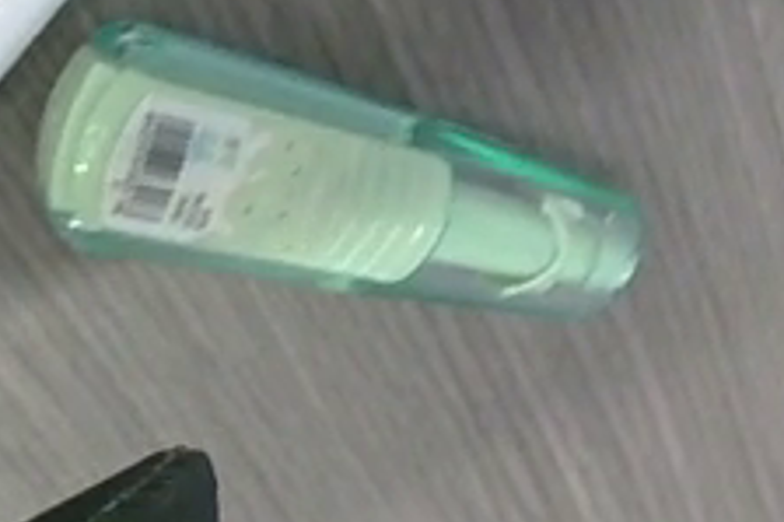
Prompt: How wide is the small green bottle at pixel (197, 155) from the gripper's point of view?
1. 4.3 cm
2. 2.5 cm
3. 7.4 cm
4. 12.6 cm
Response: 2. 2.5 cm

